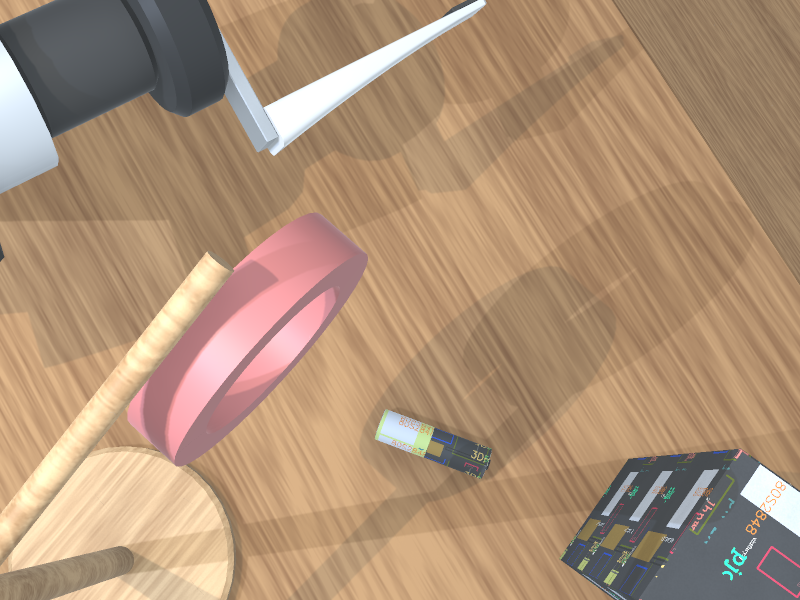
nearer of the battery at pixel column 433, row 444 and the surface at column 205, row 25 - the surface at column 205, row 25
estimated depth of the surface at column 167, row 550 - 629mm
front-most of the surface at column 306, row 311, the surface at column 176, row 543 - the surface at column 306, row 311
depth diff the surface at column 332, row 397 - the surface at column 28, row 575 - 196mm
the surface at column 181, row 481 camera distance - 635mm
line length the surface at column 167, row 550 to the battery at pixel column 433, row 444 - 160mm
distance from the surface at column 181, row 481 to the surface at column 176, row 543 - 34mm
